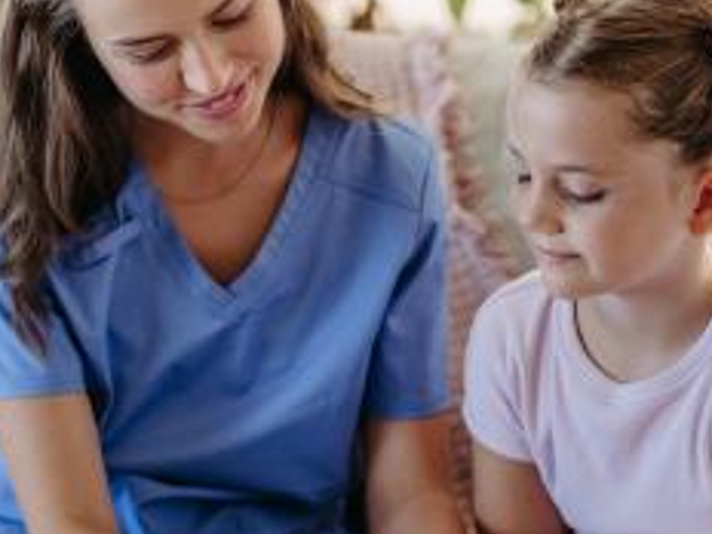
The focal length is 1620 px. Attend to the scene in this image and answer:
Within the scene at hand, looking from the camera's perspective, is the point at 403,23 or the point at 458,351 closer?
the point at 458,351

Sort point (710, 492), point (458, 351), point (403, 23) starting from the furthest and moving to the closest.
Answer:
point (403, 23)
point (458, 351)
point (710, 492)

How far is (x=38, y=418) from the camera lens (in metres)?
1.28

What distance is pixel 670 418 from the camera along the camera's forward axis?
1190mm

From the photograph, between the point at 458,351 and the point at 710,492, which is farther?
the point at 458,351

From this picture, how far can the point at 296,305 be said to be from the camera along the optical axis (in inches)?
52.7

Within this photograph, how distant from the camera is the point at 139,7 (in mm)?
1147

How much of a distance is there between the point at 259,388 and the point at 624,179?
0.39 meters

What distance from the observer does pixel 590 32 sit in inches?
43.3

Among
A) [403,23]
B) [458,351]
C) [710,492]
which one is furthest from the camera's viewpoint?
[403,23]

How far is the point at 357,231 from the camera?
1.35 m

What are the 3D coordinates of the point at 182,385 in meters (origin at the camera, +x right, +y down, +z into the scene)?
(-0.14, 0.10, 1.34)

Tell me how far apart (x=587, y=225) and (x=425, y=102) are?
56cm

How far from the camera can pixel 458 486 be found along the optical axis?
157 cm

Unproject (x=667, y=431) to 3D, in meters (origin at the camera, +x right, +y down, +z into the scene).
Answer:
(0.23, 0.12, 1.19)

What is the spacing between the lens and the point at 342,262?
4.42 feet

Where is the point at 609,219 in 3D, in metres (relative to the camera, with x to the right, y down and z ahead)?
(0.17, -0.03, 1.10)

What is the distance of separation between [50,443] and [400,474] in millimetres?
292

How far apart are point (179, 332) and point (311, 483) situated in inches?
6.7

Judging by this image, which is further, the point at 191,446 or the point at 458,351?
the point at 458,351

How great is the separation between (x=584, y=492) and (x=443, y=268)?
0.24m

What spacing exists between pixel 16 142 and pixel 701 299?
538 mm

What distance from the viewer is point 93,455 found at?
1291 mm
